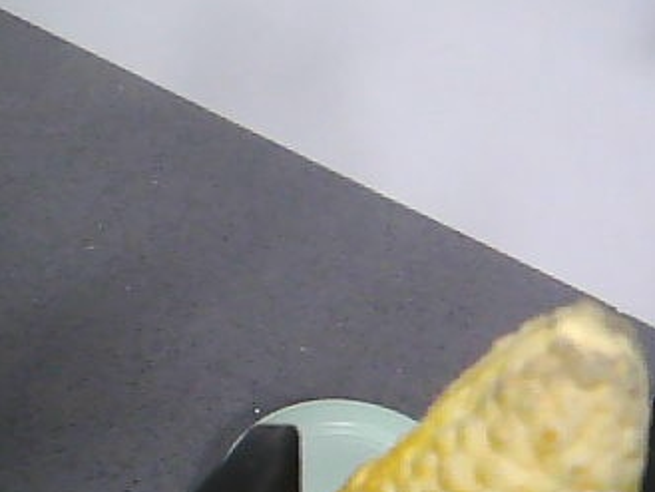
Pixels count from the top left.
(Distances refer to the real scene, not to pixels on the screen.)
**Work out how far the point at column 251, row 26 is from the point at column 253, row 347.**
37.4 cm.

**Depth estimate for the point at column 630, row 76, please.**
87.9 cm.

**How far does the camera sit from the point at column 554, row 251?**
99.8 cm.

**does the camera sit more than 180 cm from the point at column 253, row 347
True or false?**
False.

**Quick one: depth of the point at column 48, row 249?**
87.4 cm.

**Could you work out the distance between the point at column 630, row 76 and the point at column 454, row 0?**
17.9 cm.

